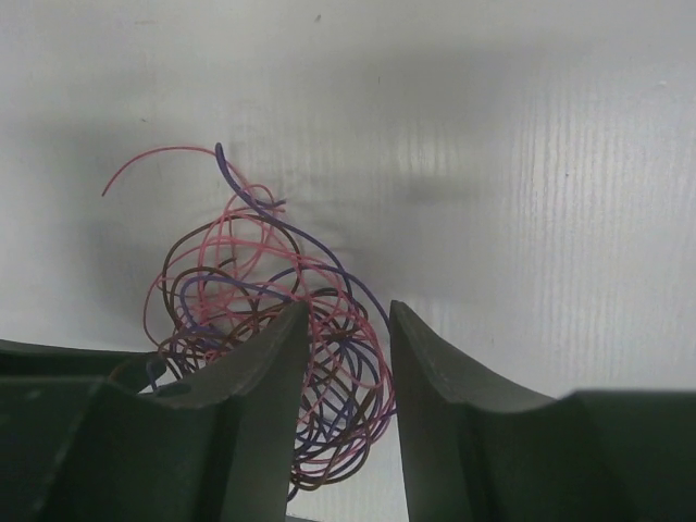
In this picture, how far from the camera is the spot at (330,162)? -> It's 19.4 cm away.
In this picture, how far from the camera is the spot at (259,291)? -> It's 21.4 cm away.
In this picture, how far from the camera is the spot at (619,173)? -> It's 16.3 cm away.
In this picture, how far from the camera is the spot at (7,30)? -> It's 22.3 cm away.
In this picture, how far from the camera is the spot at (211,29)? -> It's 19.5 cm away.
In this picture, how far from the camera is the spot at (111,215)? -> It's 23.2 cm away.
